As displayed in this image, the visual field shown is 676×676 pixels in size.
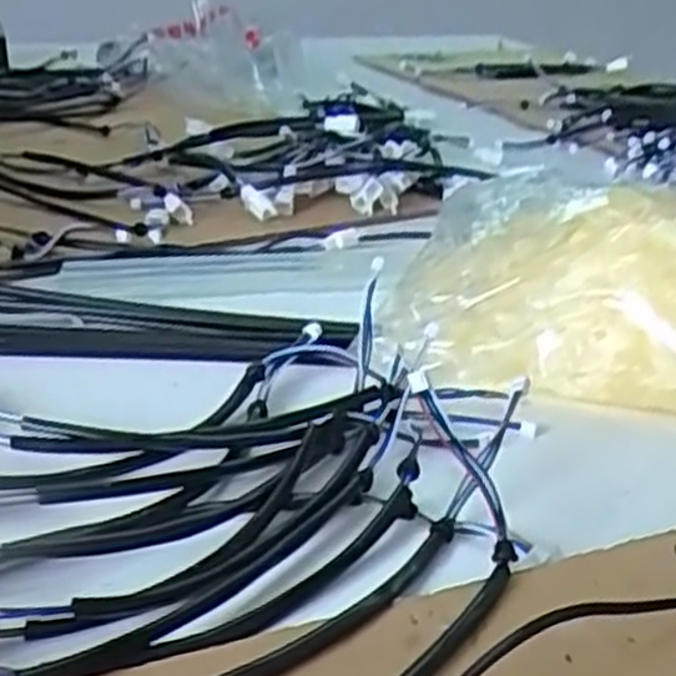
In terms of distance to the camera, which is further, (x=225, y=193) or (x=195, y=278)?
(x=225, y=193)

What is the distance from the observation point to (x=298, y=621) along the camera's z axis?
1.257 ft

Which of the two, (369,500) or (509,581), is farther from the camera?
(369,500)

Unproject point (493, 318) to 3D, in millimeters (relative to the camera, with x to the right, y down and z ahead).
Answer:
(94, -11, 601)

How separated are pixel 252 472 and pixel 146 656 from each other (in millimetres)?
140

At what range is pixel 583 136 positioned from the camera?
3.936 feet

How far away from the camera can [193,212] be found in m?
0.855

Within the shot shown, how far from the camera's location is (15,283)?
0.694 metres

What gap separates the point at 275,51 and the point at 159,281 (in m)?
0.696

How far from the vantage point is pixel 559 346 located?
0.577m

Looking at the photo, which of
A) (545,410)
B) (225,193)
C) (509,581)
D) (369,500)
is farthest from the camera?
(225,193)

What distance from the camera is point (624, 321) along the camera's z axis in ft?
1.908

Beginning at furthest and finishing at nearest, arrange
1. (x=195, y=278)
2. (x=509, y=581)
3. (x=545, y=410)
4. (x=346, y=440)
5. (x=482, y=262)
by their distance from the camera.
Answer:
(x=195, y=278), (x=482, y=262), (x=545, y=410), (x=346, y=440), (x=509, y=581)

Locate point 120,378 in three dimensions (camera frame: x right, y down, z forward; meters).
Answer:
(-0.133, 0.025, 0.600)

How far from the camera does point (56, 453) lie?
49.0 centimetres

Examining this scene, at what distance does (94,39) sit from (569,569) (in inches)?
53.47

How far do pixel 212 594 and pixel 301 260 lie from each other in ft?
1.349

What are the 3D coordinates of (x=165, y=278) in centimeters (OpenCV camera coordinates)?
(-12.2, -4.1, 70.6)

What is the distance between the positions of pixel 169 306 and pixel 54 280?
3.52 inches

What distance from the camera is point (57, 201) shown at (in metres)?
0.890

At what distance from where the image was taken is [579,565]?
42.5cm

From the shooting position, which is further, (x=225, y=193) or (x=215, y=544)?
(x=225, y=193)

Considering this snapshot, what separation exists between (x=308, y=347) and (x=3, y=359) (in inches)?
7.38
